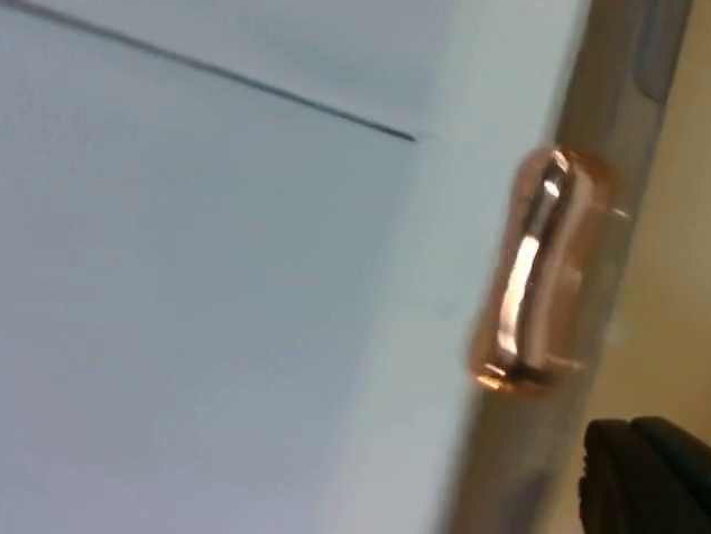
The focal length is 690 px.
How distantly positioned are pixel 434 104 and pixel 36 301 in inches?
9.52

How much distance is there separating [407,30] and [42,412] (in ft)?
0.960

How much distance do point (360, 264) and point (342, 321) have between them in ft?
0.137

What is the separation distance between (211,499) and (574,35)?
0.381 meters

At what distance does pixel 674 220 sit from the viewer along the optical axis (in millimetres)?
365

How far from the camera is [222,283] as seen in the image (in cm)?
40.1

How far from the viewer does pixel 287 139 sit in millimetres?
377

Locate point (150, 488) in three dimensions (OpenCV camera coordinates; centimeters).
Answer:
(-13.3, 14.4, 44.8)

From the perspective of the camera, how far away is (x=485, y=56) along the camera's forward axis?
398 millimetres

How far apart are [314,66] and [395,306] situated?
0.561ft

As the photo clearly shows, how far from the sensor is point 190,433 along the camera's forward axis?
441 mm

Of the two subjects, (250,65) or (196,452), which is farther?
(196,452)

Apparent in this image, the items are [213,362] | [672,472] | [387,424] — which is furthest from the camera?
[387,424]

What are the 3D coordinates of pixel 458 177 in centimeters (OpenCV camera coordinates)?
(6.4, -5.6, 43.2)

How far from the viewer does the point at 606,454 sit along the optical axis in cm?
10.5

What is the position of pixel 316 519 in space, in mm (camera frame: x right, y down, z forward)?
(-29, 193, 524)

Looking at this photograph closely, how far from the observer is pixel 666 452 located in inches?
4.01

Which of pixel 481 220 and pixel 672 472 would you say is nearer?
pixel 672 472

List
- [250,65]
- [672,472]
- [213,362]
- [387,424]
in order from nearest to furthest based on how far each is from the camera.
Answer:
[672,472]
[250,65]
[213,362]
[387,424]

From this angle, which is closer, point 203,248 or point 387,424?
point 203,248

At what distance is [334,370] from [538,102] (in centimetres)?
21.8

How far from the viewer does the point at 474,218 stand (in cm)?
45.4

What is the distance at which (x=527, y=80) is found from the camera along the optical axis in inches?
16.47
